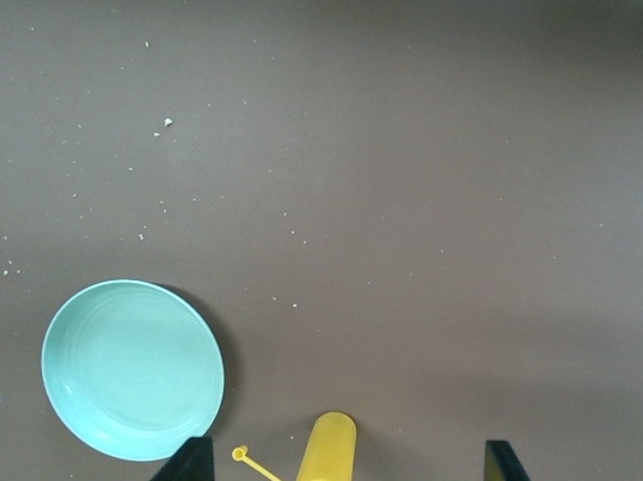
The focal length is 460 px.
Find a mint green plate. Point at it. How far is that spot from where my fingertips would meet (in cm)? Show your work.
Where the fingertips would meet: pixel (354, 450), depth ≈ 16.4 cm
Mint green plate: pixel (133, 370), depth ≈ 50.6 cm
Forward = object depth - fingertip depth = 50.6 - 16.4 = 34.2 cm
Right of the fingertips ≈ -26.6 cm
Down from the fingertips ≈ 3.7 cm
Straight-line distance = √(forward² + right² + down²) = √(34.2² + (-26.6)² + 3.7²) = 43.5 cm
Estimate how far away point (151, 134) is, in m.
0.475
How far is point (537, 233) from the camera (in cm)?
46.8
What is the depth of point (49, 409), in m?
0.523
